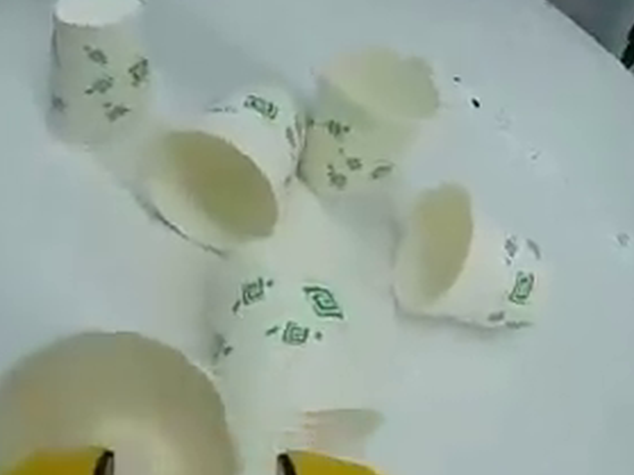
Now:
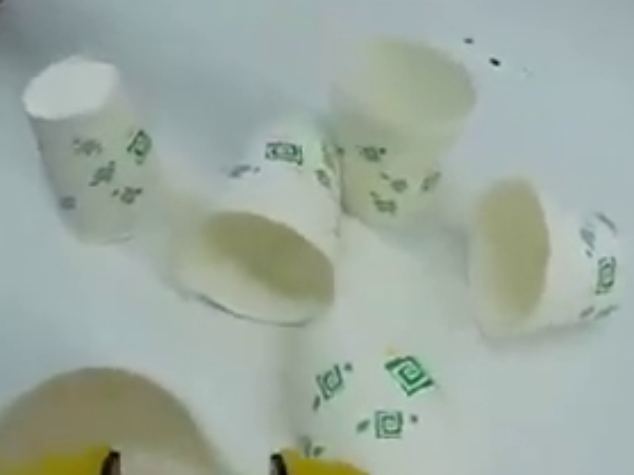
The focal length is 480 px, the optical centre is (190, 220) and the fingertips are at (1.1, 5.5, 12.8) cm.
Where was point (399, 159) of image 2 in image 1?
[358, 138]
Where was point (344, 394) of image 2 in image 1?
[262, 303]
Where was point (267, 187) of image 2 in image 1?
[239, 125]
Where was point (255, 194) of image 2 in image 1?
[228, 127]
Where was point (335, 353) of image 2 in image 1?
[261, 270]
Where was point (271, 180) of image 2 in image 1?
[244, 121]
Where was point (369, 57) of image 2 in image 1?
[358, 56]
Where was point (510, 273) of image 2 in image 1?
[431, 263]
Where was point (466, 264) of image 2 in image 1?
[395, 250]
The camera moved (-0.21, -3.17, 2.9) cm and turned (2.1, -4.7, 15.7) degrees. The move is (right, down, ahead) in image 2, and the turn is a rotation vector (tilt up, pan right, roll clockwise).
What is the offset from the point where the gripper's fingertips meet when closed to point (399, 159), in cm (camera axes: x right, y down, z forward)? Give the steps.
In image 1: (358, 138)
Lens distortion: too large to triangulate
Depth: about 21.2 cm
Right of the camera: about 9.9 cm
Down from the camera: about -2.9 cm
Offset = (right, down, depth) - fingertips = (9.9, -2.9, 21.2) - (1.1, 5.5, 12.8) = (8.8, -8.4, 8.4) cm
Between the fingers? no
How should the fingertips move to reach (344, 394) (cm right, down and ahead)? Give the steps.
In image 1: (262, 303)
Lens distortion: too large to triangulate
Depth: about 15.0 cm
Right of the camera: about 5.2 cm
Down from the camera: about 5.9 cm
Offset = (right, down, depth) - fingertips = (5.2, 5.9, 15.0) - (1.1, 5.5, 12.8) = (4.1, 0.4, 2.2) cm
Between the fingers? no
